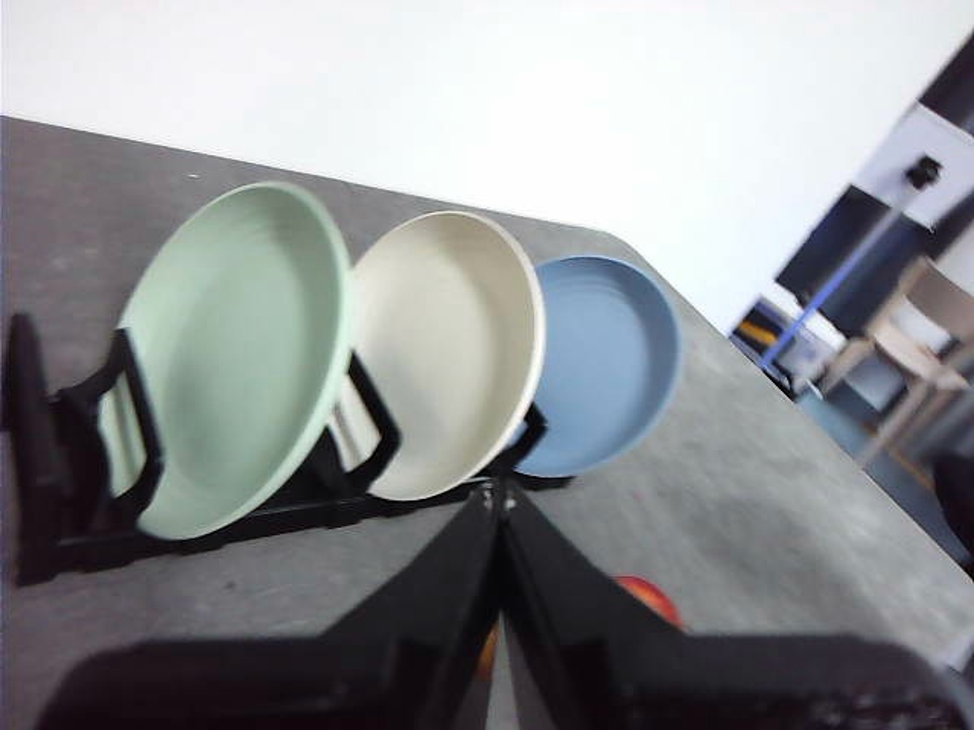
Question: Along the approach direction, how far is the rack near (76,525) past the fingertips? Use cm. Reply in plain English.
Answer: In the gripper's forward direction, the gap from the tips to the rack near (76,525) measures 19.6 centimetres.

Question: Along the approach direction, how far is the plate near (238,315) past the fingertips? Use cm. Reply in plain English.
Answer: In the gripper's forward direction, the gap from the tips to the plate near (238,315) measures 28.4 centimetres.

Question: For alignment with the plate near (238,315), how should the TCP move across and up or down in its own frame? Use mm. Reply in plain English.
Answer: The alignment correction needed for the plate near (238,315) in gripper coordinates is 155 millimetres left and 45 millimetres down.

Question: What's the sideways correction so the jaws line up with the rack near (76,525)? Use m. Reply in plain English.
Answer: The left-right offset of the rack near (76,525) with respect to the end effector is 0.220 metres left.

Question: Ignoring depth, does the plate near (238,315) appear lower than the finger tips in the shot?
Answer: No.

